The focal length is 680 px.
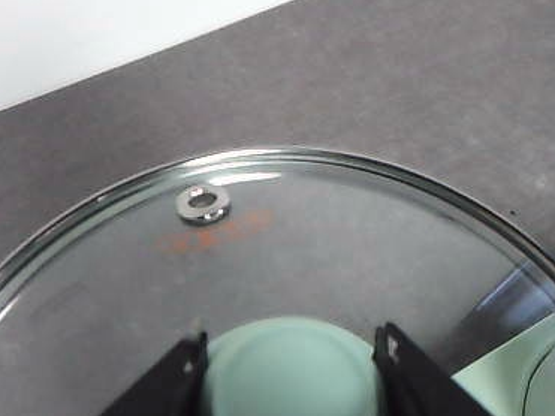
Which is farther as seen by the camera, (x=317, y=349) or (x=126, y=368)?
(x=126, y=368)

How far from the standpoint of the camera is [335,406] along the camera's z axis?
0.336 ft

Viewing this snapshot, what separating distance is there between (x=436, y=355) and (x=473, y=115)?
24.8 centimetres

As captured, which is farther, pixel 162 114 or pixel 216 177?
pixel 162 114

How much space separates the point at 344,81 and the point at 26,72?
26.4 cm

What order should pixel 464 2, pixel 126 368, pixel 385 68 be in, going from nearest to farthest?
pixel 126 368, pixel 385 68, pixel 464 2

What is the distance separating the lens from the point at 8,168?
53.1cm

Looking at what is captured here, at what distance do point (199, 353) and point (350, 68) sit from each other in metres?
0.515

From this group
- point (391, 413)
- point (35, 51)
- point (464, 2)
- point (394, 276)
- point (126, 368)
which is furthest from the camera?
point (464, 2)

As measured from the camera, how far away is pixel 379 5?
642mm

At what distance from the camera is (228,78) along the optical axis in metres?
0.587

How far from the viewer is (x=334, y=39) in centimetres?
61.7

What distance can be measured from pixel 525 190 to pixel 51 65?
394 mm

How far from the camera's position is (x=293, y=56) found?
60.4 centimetres

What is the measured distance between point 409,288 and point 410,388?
355 mm

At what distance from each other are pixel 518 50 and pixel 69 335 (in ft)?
1.835

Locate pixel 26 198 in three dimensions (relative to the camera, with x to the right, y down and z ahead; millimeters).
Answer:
(-189, -8, 517)

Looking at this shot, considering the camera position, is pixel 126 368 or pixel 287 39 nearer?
pixel 126 368

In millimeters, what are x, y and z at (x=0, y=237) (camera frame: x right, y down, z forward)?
(-200, 21, 498)

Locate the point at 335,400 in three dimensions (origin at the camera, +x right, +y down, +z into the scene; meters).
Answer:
(0.009, 0.029, 0.103)

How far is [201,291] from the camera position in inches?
6.32

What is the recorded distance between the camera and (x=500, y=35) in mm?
624

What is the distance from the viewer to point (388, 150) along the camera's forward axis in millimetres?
549
